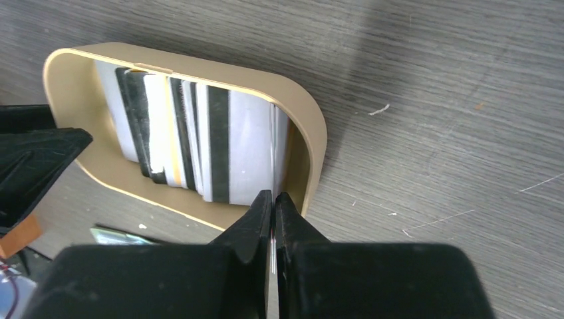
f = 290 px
> Give me the range from the camera to the surface at (248, 153). Report lengths in centimeters. No need to be exact. Leave out the unit.
18
> Please compute the straight-line distance between the surface at (185, 159) and the surface at (340, 60). Report lengths in centimeters. No need to be exact. Leave out the unit.
12
> I'm wondering how far the surface at (195, 69) is from the surface at (155, 108). Report lengths in centimeters. No need to be exact. Leave out the unit.
5
> Which one is more distant from the lens: the surface at (195, 69) or the surface at (155, 108)?
surface at (155, 108)
> What's the depth of the surface at (340, 60) in this frame in centimeters? No need to be exact. Leave out the unit.
16
> Tell me the distance between the camera and the surface at (185, 159). Report lengths in centimeters. No need to be exact. Leave out the unit.
20
> Please determine whether the surface at (157, 127) is closer to the camera than the surface at (455, 275). (yes/no)
No
